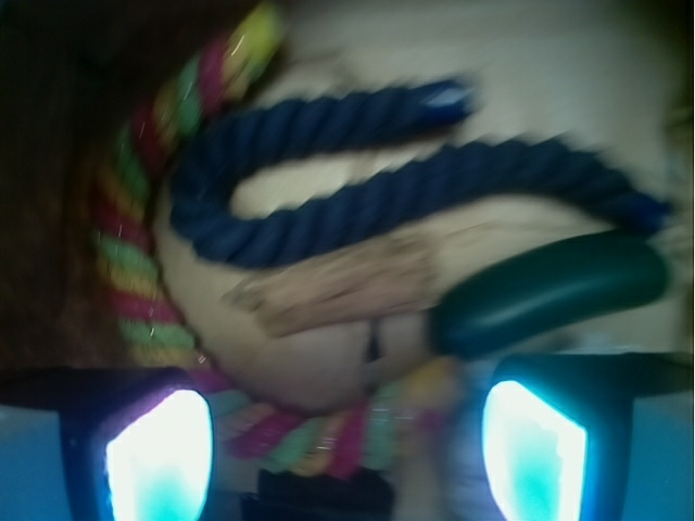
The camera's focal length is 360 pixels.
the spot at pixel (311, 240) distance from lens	10cm
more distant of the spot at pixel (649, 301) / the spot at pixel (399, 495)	the spot at pixel (399, 495)
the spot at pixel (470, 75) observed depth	11cm
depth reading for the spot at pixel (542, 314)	10cm
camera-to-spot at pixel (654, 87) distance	10cm
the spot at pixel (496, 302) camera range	10cm
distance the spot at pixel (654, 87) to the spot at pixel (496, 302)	9cm
